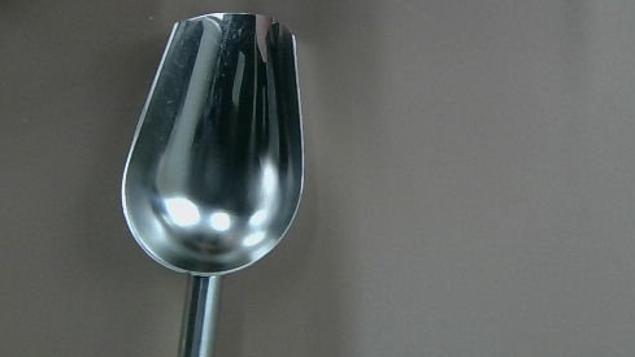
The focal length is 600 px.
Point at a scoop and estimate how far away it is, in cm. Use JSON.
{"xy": [218, 179], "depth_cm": 33.1}
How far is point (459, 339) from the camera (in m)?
0.363
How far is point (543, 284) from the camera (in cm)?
36.0
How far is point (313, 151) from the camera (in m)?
0.365
